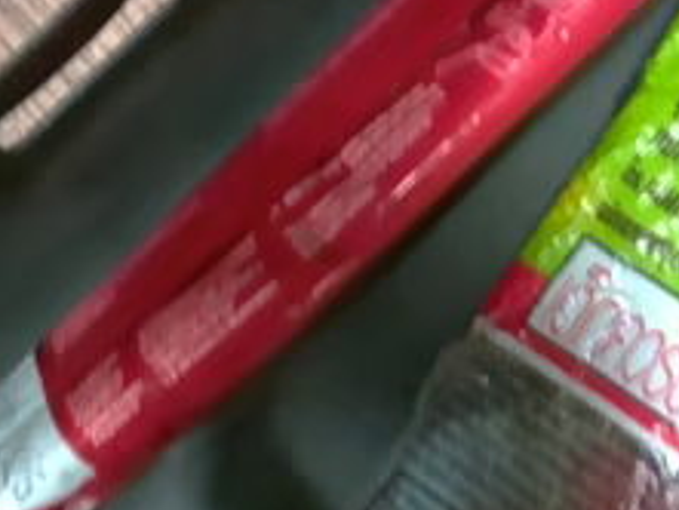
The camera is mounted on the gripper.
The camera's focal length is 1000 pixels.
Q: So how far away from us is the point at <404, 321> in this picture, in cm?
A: 13.0 cm
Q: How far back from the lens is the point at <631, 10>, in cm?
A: 11.6 cm
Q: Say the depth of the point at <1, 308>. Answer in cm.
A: 12.5 cm
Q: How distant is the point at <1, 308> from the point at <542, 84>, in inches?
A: 2.8 in
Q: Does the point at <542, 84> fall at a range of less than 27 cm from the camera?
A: yes
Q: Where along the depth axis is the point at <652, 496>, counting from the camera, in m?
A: 0.121 m
